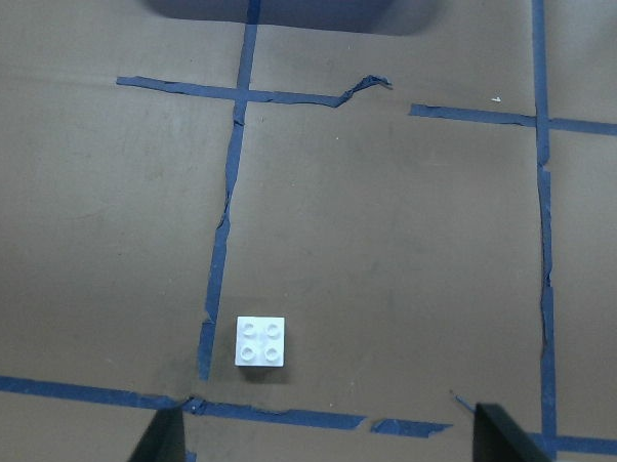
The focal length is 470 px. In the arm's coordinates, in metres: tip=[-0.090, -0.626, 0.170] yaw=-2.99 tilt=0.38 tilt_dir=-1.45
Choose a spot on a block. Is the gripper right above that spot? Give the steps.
Block: pixel (260, 335)
Spot straight below the gripper: (308, 403)
Gap right in the picture ≈ -0.031 m
Gap up in the picture ≈ 0.043 m
Picture right, in the arm's axes = (cos(yaw), sin(yaw)) = (cos(-2.99), sin(-2.99)) = (-0.989, -0.151)
Picture up, in the arm's axes = (-sin(yaw), cos(yaw)) = (0.151, -0.989)
Move = gap right × picture right + gap up × picture up = -0.031 × (-0.989, -0.151) + 0.043 × (0.151, -0.989) = (0.037, -0.038) m
New position = tip + move = (-0.090, -0.626) + (0.037, -0.038) = (-0.053, -0.664) m
Length of the move = √(0.037² + (-0.038)²) = 0.053 m
Lined up (within 0.02 m)? 0.053 ≥ 0.02, so no
